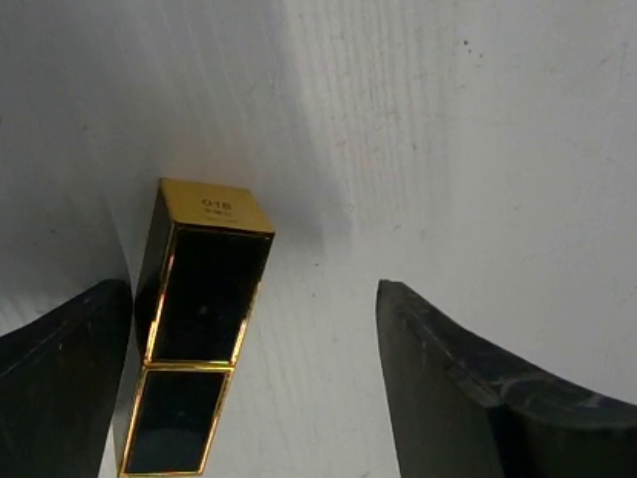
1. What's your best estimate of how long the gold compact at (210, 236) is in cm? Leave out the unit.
7.5
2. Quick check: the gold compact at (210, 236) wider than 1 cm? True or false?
true
